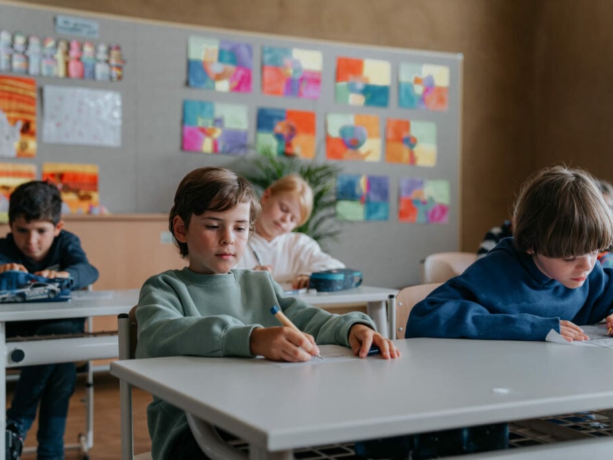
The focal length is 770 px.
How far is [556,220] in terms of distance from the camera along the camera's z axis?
5.12 ft

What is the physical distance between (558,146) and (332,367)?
4.68m

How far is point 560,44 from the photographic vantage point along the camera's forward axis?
17.6 feet

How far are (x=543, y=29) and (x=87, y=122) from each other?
3.27 metres

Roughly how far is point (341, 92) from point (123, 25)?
57.2 inches

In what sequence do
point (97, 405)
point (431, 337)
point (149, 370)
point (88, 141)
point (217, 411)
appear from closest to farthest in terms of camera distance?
1. point (217, 411)
2. point (149, 370)
3. point (431, 337)
4. point (97, 405)
5. point (88, 141)

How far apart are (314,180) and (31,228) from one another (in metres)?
2.33

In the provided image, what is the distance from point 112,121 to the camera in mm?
4334

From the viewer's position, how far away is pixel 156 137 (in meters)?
4.47

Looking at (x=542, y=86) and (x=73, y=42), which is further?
(x=542, y=86)

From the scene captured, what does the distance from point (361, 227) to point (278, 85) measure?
1.07 meters

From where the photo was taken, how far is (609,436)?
1.07 metres

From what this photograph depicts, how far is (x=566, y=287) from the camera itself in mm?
1677

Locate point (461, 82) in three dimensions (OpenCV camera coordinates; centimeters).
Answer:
(109, -103, 542)

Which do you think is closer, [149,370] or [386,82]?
[149,370]

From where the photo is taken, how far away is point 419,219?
5287mm

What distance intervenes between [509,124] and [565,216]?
4.20 m

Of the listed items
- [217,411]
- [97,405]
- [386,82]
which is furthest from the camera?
[386,82]

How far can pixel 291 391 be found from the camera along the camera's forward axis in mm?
933

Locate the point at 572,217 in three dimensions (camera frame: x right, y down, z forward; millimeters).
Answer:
(533, -24, 1550)

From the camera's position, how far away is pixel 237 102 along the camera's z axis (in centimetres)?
470

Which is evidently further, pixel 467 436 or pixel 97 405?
pixel 97 405

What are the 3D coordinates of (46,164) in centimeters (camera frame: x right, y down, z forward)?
(-141, -35, 417)
